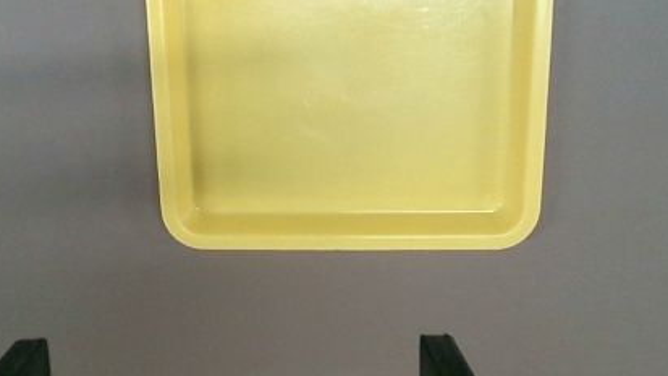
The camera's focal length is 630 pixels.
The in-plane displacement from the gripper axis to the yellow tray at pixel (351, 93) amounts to 80 mm to the right and 37 mm up.
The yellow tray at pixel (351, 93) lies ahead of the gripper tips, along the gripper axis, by 396 mm.
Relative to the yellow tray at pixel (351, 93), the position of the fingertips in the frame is lower.
